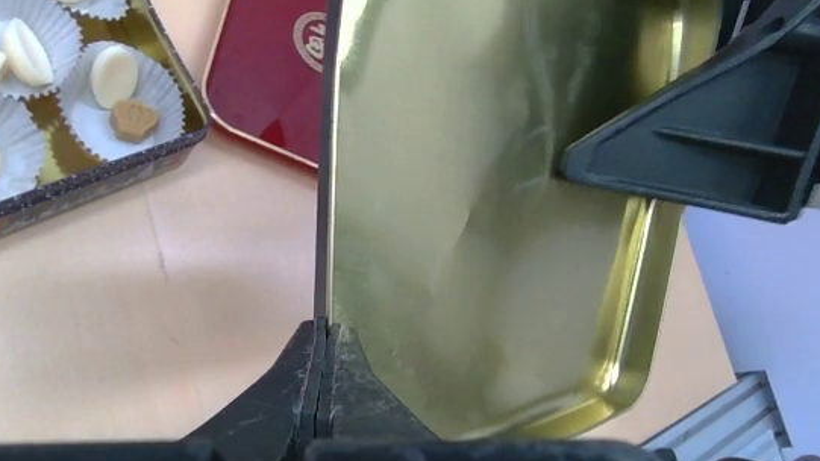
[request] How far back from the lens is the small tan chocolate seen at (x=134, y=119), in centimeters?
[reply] 35.6 centimeters
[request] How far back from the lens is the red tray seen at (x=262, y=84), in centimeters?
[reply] 43.2 centimeters
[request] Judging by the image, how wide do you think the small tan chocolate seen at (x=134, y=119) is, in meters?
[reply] 0.027 meters
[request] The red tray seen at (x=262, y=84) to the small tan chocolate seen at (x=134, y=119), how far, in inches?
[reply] 4.3 inches
